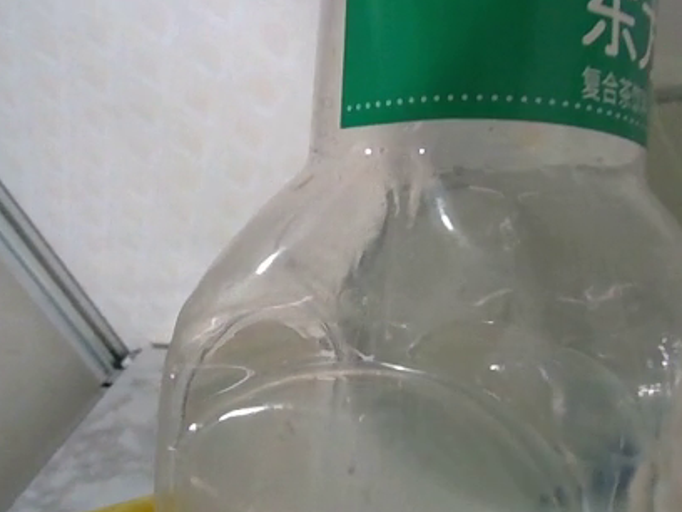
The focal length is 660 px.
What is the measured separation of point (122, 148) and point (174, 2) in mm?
179

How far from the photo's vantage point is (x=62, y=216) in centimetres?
75.1

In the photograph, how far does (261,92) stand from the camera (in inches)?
20.27

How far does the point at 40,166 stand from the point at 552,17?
70.6cm

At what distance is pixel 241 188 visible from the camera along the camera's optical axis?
23.46 inches

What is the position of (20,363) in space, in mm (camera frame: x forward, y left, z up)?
(807, 374, -127)

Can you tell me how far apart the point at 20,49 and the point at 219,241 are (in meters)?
0.237

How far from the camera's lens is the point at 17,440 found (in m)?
0.796

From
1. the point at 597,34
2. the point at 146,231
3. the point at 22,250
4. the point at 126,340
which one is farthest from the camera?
the point at 126,340

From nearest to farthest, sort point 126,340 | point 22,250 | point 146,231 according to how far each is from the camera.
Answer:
point 146,231
point 22,250
point 126,340

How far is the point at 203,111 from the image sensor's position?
0.553 metres

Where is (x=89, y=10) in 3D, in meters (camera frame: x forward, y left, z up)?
(0.534, 0.194, 0.190)

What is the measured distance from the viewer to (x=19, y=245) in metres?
0.788

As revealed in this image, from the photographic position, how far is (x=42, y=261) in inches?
31.76

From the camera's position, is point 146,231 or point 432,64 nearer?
point 432,64

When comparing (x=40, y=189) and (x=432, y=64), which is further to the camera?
(x=40, y=189)

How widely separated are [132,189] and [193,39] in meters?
0.207

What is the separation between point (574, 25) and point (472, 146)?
21 mm

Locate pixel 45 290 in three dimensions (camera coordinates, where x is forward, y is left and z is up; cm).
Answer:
(81.7, 34.9, -4.1)

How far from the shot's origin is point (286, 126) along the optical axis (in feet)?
1.726

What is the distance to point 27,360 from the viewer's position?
2.673ft

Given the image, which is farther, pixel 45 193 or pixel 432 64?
pixel 45 193

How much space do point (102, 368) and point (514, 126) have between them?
34.63 inches
